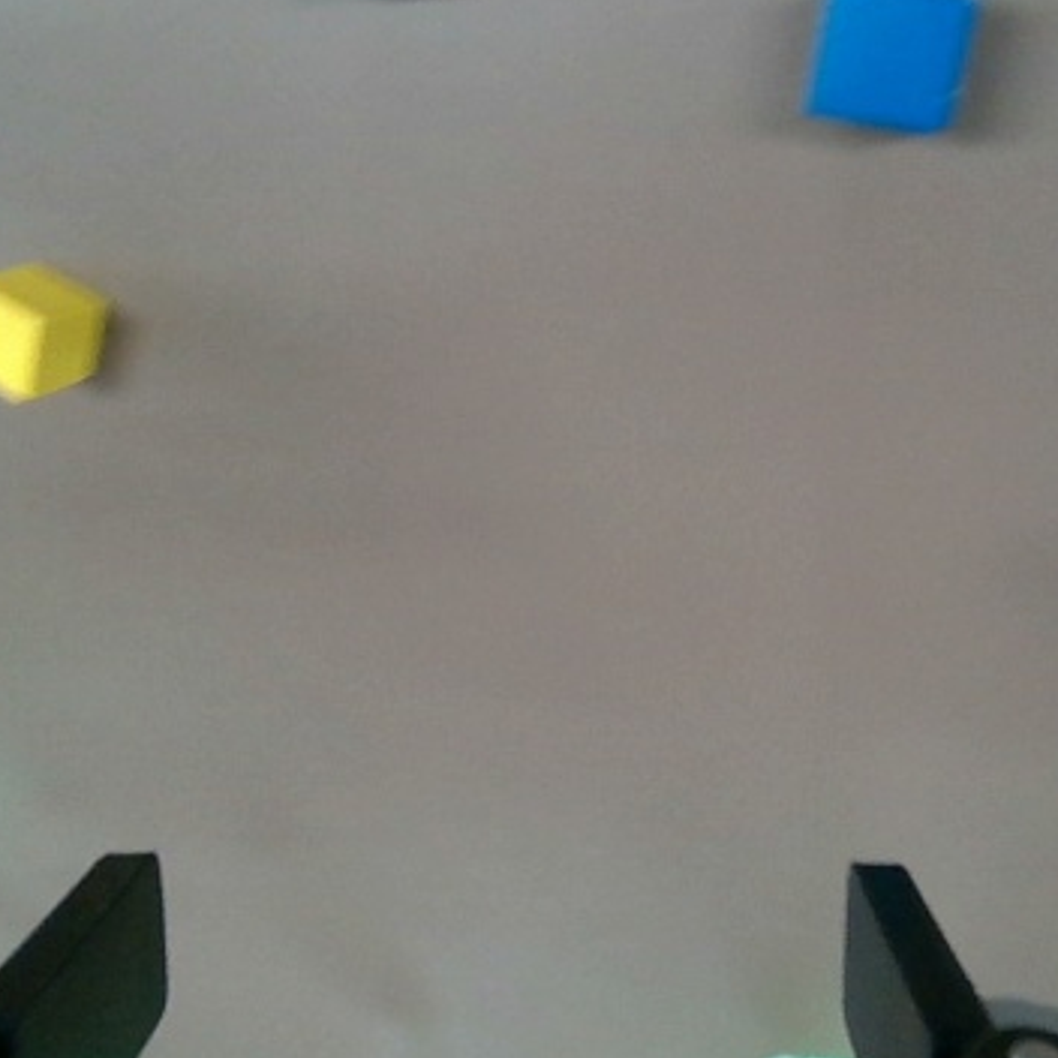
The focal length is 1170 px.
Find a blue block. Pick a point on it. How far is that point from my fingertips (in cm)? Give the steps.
Where the fingertips would meet: at (517, 891), depth: about 16.4 cm
Blue block: at (897, 34), depth: about 40.6 cm
Forward = object depth - fingertip depth = 40.6 - 16.4 = 24.2 cm
Right of the fingertips: about 11.7 cm
Down from the fingertips: about -21.1 cm
Total distance = sqrt(forward^2 + right^2 + down^2) = sqrt(24.2^2 + 11.7^2 + (-21.1)^2) = 34.2 cm
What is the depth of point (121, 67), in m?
0.565
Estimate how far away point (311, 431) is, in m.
0.600
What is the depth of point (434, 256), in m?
0.545
